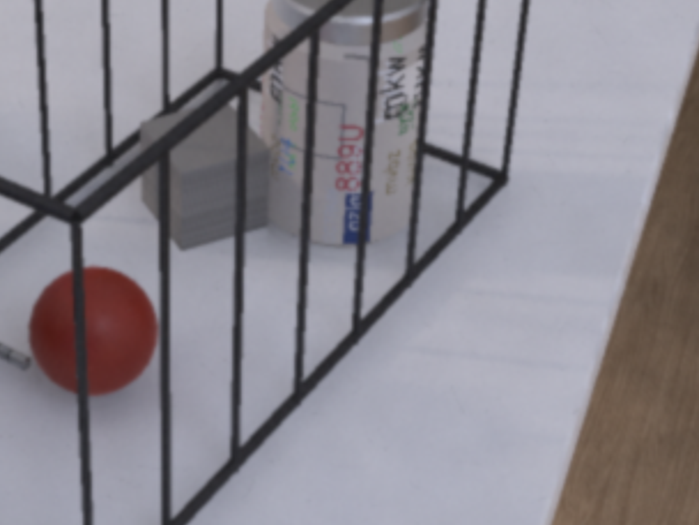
**Depth reading at the ball @ (x=109, y=330)?
A. 8 inches B. 33 inches C. 20 inches D. 13 inches**
B

**Please report the distance between the lens and the jar @ (x=343, y=93).
A. 36 inches B. 72 inches**
A

**Work out how far the cube @ (x=208, y=178) is from the camera's viewpoint.
A. 37 inches B. 19 inches C. 70 inches**
A

